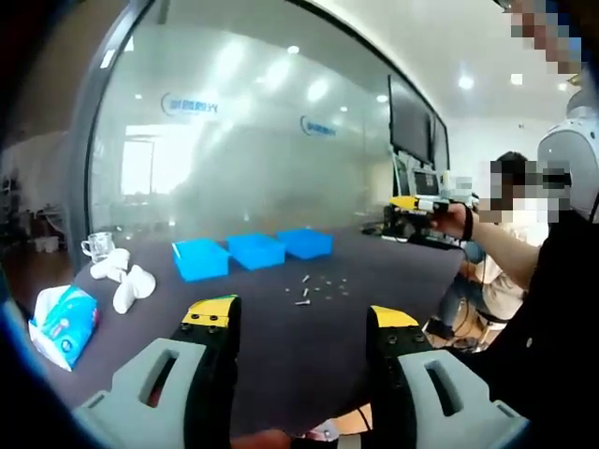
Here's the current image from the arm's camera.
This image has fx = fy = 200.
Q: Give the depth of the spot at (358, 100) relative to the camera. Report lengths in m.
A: 1.16m.
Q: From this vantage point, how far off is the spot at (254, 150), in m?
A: Roughly 0.78m.
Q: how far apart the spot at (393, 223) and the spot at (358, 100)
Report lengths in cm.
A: My estimate is 88cm.
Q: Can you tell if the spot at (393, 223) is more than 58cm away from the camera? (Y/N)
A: Y.
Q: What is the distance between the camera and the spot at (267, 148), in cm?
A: Roughly 82cm from the viewpoint.
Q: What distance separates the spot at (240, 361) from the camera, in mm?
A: It's 184mm away.
